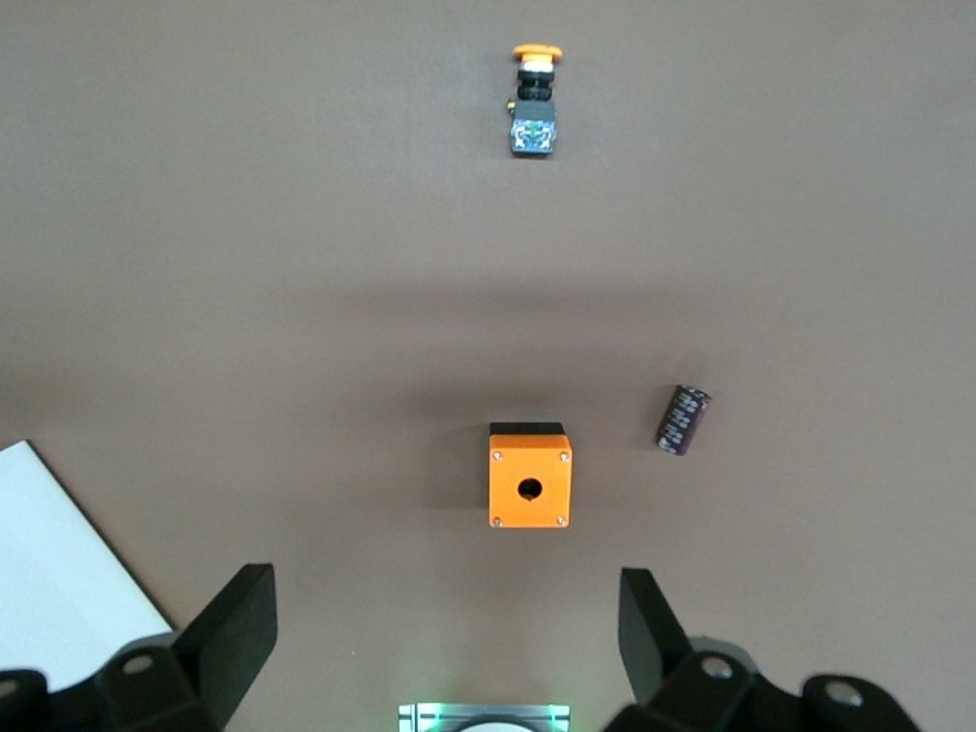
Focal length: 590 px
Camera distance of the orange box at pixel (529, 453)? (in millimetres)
521 millimetres
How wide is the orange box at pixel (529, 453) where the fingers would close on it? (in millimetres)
72 millimetres
